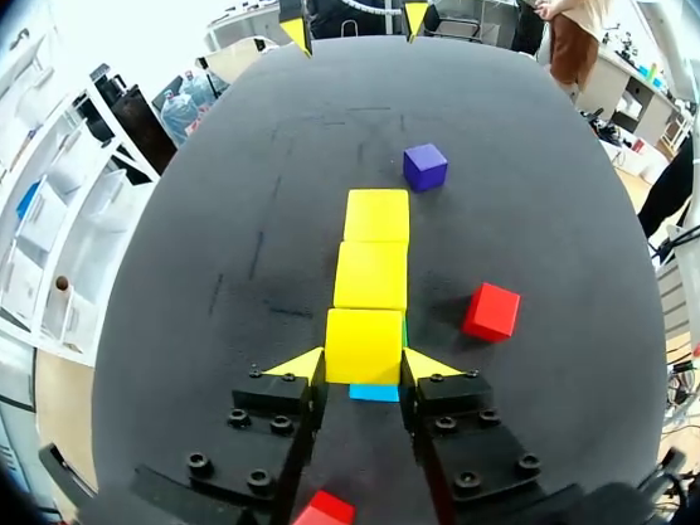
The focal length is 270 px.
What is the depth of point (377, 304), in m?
0.103
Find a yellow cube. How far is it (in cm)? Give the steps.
Position in the image: (365, 344)
Opposite edges: (325, 345), (402, 348)
Span in the image = sqrt((402 - 325)^2 + (348 - 345)^2) = 77 px
Real span ≈ 3.1 cm
Depth = focal length * real span / span in the image = 270 * 3.1 / 77 = 10.9 cm
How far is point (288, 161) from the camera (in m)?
0.281
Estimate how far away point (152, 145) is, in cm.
132.8
